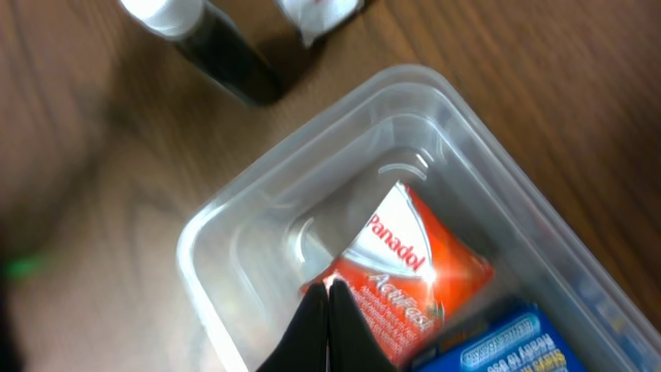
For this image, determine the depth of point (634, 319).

approximately 187 mm

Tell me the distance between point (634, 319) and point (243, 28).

approximately 312 mm

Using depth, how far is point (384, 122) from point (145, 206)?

approximately 190 mm

